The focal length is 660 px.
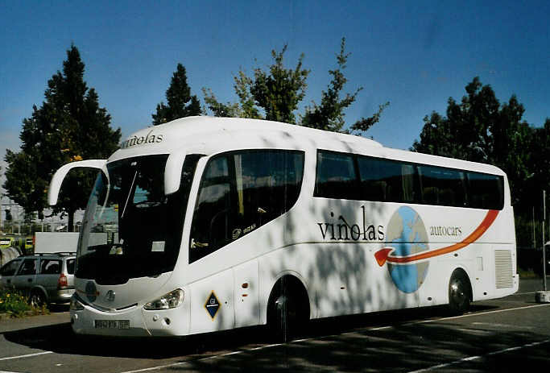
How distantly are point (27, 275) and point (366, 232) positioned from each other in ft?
34.8

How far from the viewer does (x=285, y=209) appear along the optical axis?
37.5ft

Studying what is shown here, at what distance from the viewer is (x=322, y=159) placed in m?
12.4

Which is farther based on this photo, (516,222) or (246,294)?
(516,222)

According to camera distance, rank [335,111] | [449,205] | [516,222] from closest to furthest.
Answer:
[449,205] < [335,111] < [516,222]

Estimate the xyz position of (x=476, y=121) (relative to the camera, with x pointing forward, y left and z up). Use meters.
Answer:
(23.28, -7.07, 2.30)

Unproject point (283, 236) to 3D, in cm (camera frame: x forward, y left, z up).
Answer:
(1130, -15, -86)

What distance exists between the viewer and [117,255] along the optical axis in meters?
10.1

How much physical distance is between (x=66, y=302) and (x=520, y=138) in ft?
51.1

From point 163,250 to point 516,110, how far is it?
689 inches

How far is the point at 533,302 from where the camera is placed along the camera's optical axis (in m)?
19.9

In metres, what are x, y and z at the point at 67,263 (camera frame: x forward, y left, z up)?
(18.55, 5.93, -2.18)

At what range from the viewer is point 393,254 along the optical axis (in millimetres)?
14131

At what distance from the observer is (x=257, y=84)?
22.6 m

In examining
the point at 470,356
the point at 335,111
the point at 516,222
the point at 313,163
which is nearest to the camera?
the point at 470,356

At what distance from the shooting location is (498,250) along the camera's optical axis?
58.4 feet

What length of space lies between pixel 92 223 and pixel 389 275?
644cm

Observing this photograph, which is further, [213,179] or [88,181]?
[88,181]

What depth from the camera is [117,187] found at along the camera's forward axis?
1067 cm

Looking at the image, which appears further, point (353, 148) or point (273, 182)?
point (353, 148)

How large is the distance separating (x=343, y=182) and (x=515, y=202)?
14.2 metres

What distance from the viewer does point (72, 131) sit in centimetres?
2509

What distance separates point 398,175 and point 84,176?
14.2 metres
